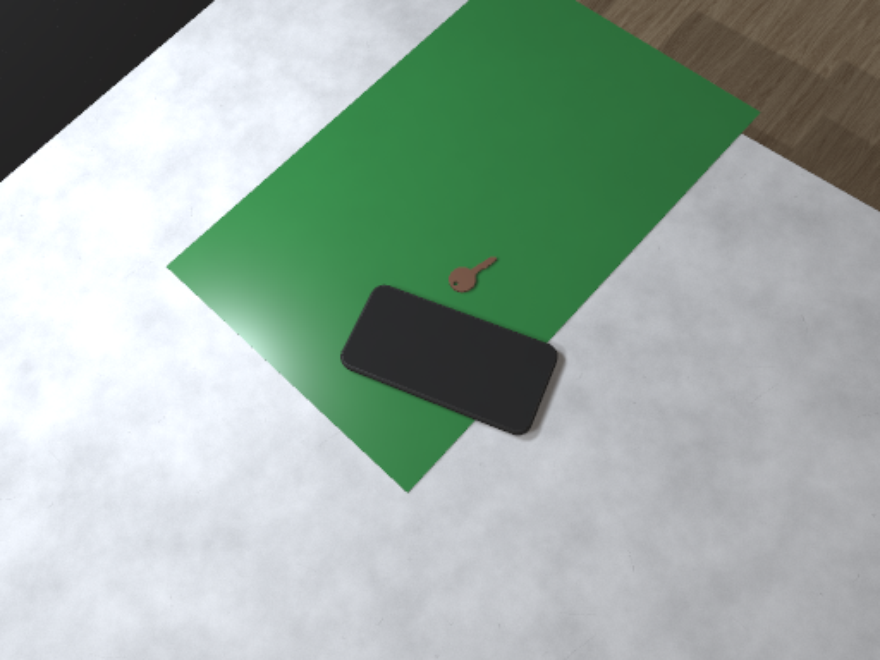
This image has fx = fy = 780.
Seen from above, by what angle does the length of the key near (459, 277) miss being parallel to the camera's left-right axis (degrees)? 51
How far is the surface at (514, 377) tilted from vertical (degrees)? 90
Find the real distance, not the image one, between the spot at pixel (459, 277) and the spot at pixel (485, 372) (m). 0.09
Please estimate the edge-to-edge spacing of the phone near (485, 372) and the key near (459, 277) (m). 0.02
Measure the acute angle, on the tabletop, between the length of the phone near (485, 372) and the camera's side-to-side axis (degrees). 23
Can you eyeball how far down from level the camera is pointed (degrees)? 67
